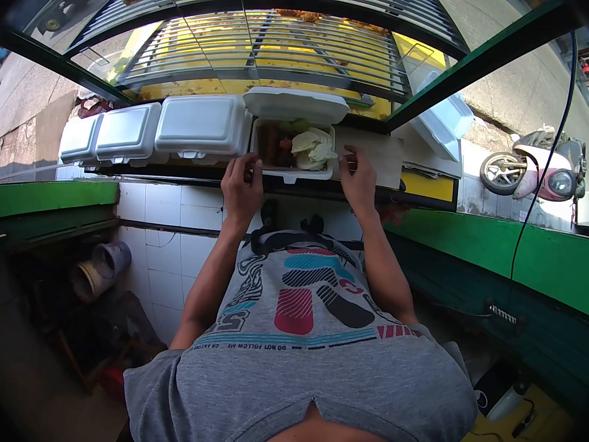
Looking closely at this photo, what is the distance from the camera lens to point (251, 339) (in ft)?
0.63

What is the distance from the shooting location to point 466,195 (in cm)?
141.3

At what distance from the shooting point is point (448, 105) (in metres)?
0.49

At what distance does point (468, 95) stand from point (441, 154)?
1648 millimetres

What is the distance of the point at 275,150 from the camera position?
1.544 ft

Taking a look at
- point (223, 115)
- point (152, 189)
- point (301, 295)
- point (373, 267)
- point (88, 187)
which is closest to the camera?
point (301, 295)

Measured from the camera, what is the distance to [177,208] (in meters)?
1.30

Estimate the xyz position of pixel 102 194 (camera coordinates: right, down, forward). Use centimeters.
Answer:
(-119.5, -16.2, 102.6)

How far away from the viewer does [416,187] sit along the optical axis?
0.53 m

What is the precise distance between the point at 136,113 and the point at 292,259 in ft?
1.43

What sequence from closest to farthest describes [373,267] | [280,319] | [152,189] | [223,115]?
[280,319], [223,115], [373,267], [152,189]

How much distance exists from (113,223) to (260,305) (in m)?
1.61

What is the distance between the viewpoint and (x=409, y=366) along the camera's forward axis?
161mm

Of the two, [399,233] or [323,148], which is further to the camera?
[399,233]

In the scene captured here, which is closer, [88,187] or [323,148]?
[323,148]

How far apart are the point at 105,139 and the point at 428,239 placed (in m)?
1.11

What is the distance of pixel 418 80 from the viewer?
35.7cm

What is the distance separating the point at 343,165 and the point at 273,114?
186 mm

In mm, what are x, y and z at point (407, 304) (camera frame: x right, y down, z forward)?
(211, 158, 365)

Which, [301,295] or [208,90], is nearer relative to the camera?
[301,295]

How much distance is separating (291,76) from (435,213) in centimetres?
79.0

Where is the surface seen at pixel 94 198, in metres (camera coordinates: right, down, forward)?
(-1.176, -0.124, 0.938)

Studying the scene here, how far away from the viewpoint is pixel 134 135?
0.35 m
